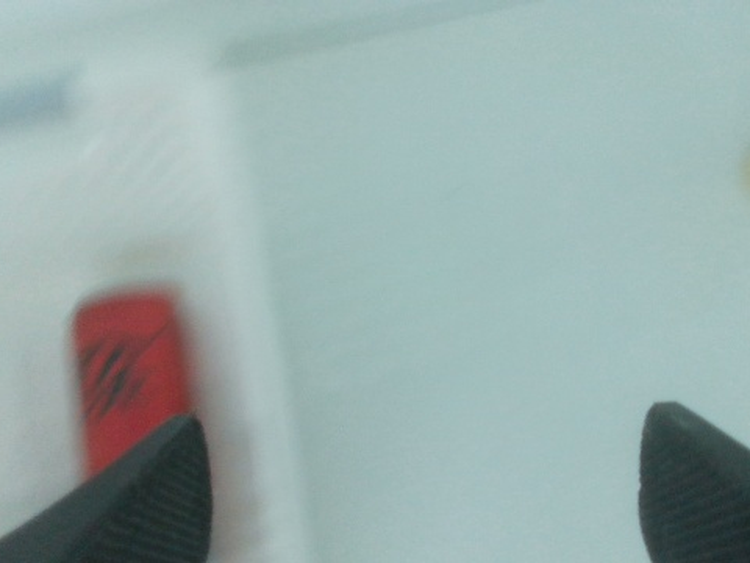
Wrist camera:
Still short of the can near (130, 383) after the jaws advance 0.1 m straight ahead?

yep

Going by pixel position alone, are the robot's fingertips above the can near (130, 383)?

nope

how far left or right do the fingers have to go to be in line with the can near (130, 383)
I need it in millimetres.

left 124 mm

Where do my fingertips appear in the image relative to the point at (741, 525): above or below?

above

